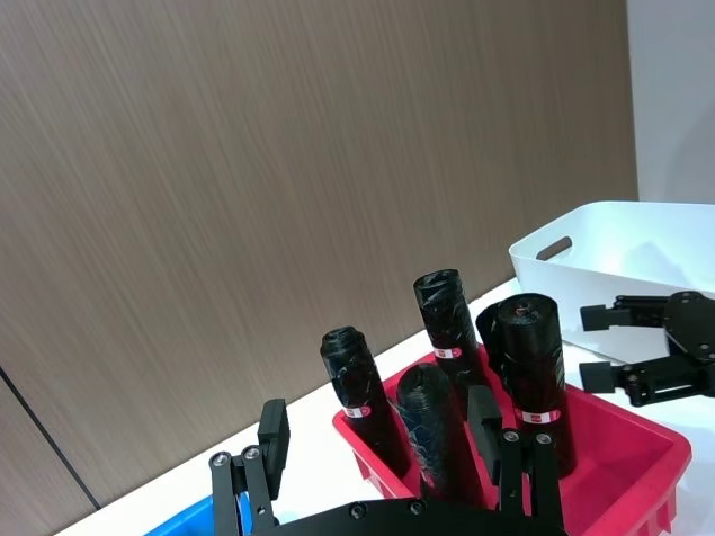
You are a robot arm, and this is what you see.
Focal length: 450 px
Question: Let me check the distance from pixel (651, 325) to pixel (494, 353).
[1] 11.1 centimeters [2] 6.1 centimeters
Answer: 1

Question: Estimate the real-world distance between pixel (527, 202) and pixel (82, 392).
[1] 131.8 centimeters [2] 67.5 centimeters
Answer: 2

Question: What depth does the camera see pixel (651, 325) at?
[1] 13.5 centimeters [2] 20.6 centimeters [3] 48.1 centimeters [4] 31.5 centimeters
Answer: 4

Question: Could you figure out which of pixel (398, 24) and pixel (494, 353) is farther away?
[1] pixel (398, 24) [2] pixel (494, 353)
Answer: 1

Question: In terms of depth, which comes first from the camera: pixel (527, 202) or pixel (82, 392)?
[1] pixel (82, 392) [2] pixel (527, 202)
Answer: 1

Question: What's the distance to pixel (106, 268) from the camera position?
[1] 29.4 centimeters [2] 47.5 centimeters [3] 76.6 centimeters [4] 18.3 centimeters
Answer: 2

